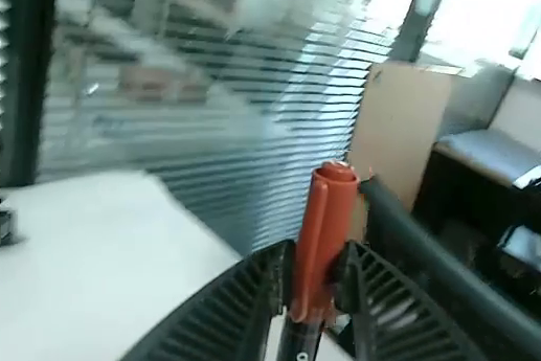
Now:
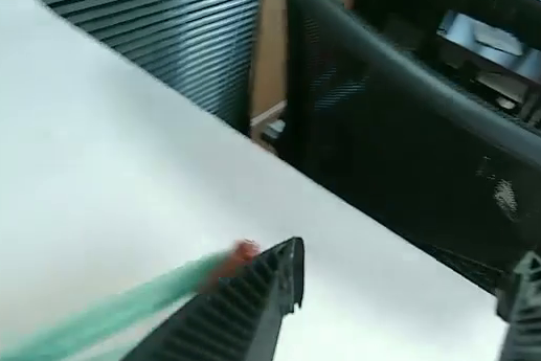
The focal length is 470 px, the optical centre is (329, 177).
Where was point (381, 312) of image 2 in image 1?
out of view
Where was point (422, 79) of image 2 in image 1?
[488, 299]
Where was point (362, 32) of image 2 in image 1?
[434, 251]
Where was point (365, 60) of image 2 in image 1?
[436, 275]
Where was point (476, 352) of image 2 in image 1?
out of view
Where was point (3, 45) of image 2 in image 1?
[128, 222]
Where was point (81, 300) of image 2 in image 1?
out of view
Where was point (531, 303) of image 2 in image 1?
on the gripper
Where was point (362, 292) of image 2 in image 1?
out of view
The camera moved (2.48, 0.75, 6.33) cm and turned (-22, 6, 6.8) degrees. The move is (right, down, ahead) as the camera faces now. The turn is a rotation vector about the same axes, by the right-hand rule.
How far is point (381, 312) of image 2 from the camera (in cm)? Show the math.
Same point in image 1: out of view, so can't triangulate
Depth by eye ≈ 44.0 cm
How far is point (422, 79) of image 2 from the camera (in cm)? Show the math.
Same point in image 1: (488, 299)
Lens distortion: small
Without the rotation = (488, 299) rotated by (22, -6, -6.8) degrees = (434, 99)
Parallax in y = 99 - 79 = 20 px
Pixels from centre = 99 - 177 = -78 px
Depth = (focal length · move down - pixels from centre · move ahead) / parallax = (470 · 0.75 - (-78) · 6.33) / 20 = (352.5 - (-493.74)) / 20 = 846.24 / 20 = 42.3 cm
